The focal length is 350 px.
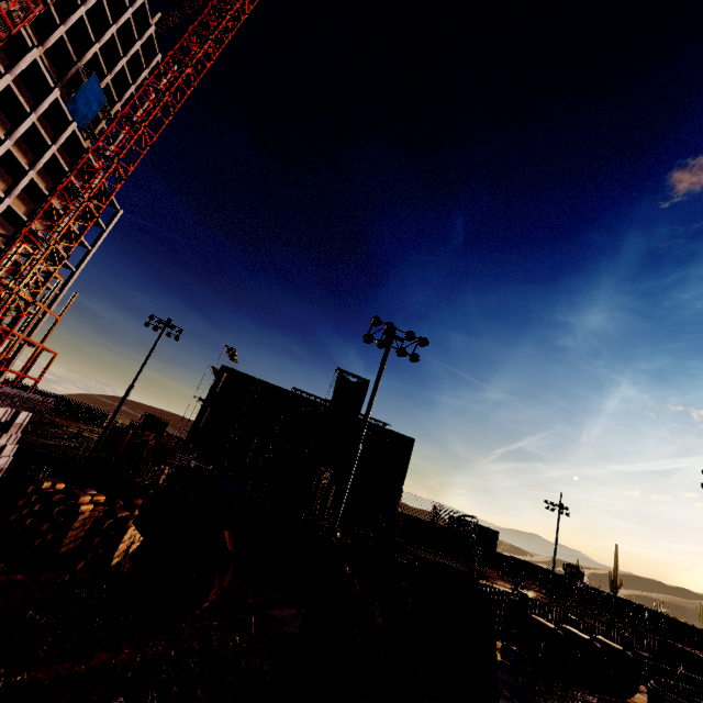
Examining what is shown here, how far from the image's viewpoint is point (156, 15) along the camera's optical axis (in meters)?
57.5

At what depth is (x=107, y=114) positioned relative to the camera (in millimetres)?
49344

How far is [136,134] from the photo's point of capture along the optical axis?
3481 cm

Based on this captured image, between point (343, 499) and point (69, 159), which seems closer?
point (343, 499)

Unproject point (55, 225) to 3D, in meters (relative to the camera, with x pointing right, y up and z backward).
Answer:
(-27.58, 11.72, -32.75)

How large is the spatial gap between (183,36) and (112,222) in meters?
28.3

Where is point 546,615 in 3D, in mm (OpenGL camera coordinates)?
(20055, -27174, -36156)

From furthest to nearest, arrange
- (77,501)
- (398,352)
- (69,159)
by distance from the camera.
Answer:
(69,159)
(398,352)
(77,501)

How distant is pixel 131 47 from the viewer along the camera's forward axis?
164 feet

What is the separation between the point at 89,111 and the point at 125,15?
14.4 m

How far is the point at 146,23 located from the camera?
52062 mm

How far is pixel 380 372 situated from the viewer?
15852mm

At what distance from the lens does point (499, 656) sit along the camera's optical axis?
14.1 meters

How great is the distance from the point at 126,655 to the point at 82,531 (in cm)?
525

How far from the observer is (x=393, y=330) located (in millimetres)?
15547

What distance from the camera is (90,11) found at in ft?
147

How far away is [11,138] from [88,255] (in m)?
19.8

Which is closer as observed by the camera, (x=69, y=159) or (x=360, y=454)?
(x=360, y=454)

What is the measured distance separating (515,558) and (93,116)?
8483 cm

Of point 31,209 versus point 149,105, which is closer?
point 149,105

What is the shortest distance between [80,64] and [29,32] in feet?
23.4

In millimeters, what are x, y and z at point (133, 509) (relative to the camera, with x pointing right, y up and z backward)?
(-7012, -5069, -11305)

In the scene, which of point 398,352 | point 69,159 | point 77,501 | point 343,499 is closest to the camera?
point 77,501
